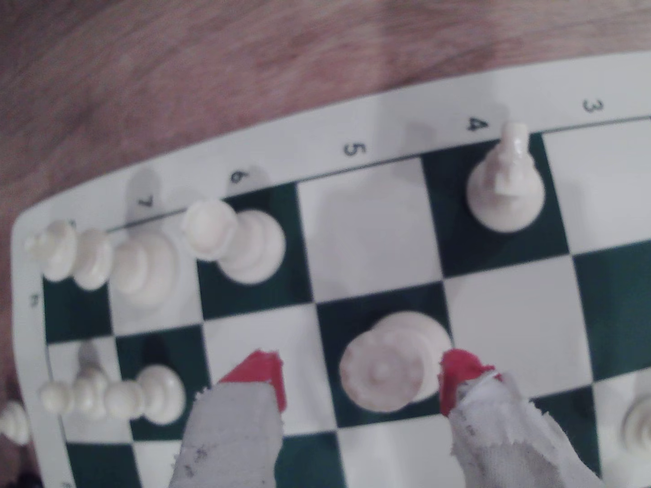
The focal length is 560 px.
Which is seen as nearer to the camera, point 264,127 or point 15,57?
point 264,127

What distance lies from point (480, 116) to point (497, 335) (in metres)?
0.065

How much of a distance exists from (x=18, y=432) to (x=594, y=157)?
234 mm

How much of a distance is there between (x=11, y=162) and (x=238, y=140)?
0.401ft

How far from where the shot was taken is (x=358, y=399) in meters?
0.104

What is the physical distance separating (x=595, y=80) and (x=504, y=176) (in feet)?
0.207

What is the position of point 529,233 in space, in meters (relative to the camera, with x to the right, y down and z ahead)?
(0.057, -0.003, 0.150)

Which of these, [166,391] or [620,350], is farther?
[166,391]

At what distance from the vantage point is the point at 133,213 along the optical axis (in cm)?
18.3

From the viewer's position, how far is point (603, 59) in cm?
15.3

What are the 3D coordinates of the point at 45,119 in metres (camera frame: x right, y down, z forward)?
(-0.126, -0.055, 0.206)

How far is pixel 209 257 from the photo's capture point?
5.46 inches

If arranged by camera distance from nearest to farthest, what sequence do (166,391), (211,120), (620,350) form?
(620,350), (166,391), (211,120)

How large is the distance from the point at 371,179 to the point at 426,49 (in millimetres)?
48

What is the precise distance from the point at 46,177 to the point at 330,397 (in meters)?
0.145

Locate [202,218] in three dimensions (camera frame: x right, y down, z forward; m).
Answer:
(-0.031, -0.006, 0.137)

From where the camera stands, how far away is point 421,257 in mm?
156

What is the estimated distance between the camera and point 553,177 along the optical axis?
15.1 cm

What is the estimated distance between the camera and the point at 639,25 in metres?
0.152

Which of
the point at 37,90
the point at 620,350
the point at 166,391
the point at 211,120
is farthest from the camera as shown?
the point at 37,90

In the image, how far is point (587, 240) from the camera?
0.477ft

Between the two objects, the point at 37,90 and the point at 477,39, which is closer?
the point at 477,39

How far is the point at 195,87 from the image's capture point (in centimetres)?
18.7
